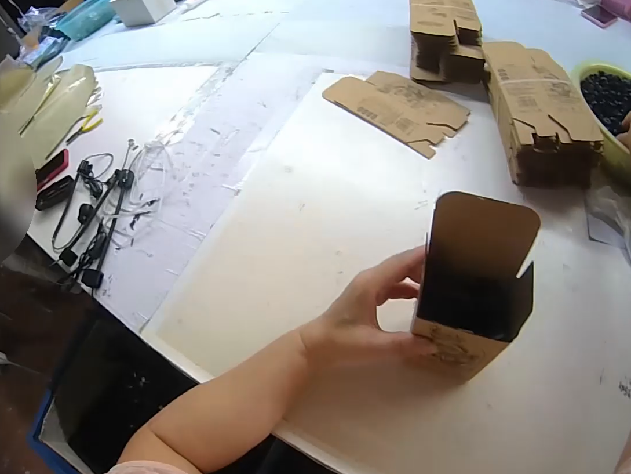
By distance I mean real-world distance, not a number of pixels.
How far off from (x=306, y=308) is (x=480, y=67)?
47.5 cm

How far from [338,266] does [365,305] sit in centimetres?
13.7

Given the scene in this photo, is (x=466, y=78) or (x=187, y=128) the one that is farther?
(x=187, y=128)

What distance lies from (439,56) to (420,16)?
0.077 meters

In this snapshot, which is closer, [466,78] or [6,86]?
[466,78]

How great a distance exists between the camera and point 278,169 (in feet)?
1.668

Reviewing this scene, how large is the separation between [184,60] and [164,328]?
2.410ft

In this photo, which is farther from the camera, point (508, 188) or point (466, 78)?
point (466, 78)

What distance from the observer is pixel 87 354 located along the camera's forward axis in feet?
2.816

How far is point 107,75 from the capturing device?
0.909 m

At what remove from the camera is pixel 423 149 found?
47.4 cm

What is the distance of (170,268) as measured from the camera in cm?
45.7

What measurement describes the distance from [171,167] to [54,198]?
1.028ft

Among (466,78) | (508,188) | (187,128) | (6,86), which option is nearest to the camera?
(508,188)

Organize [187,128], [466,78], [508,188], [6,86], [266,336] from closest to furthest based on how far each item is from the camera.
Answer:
[266,336] < [508,188] < [466,78] < [187,128] < [6,86]

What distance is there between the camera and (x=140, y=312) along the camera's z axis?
430 millimetres

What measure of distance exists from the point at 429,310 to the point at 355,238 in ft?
0.651

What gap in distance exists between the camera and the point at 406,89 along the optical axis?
21.40 inches

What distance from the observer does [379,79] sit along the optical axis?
574 millimetres

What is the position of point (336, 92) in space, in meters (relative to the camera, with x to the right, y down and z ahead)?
(0.045, -0.246, 0.582)

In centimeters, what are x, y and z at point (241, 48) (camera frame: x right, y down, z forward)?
(-15.7, -45.5, 76.7)

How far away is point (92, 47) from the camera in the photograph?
119.7 centimetres

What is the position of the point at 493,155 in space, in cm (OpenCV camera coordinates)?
(25.5, -11.0, 44.8)
